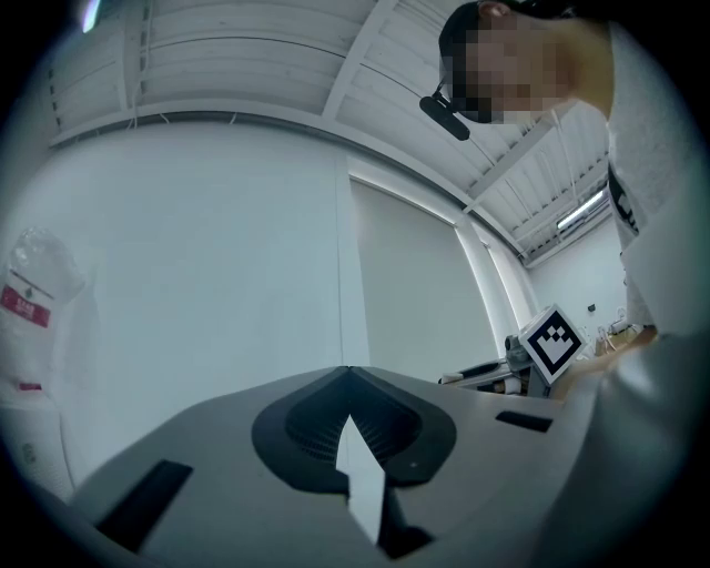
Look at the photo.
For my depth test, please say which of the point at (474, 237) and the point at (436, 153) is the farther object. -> point at (474, 237)
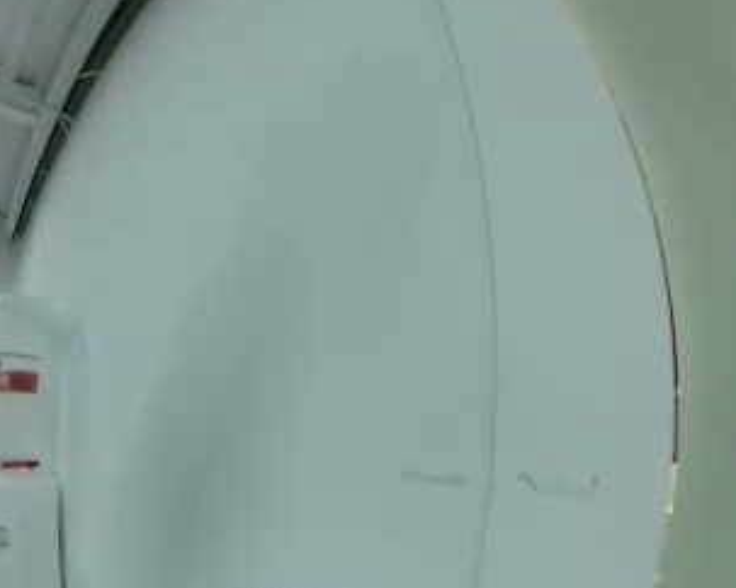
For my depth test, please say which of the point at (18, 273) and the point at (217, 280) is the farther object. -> point at (18, 273)
